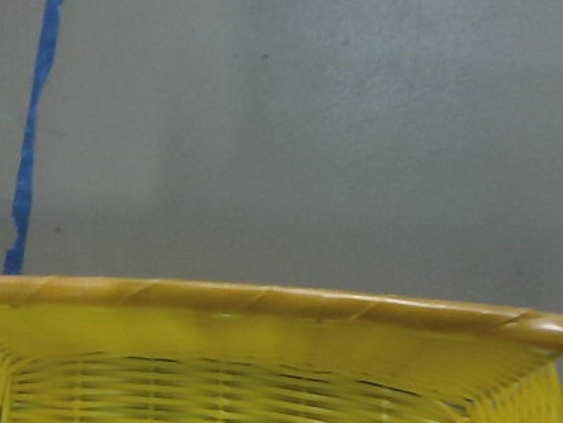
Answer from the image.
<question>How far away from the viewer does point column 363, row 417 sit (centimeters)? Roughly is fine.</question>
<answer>Around 28 centimeters</answer>
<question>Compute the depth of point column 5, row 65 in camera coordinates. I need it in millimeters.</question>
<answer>Around 332 millimeters</answer>
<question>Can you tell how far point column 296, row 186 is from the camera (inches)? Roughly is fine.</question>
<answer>Around 12 inches</answer>
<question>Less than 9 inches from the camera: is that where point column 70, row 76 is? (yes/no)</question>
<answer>No</answer>
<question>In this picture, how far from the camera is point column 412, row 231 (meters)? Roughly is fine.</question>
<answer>Around 0.30 meters</answer>
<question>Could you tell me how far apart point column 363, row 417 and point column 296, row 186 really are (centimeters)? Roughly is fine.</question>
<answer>Around 11 centimeters</answer>
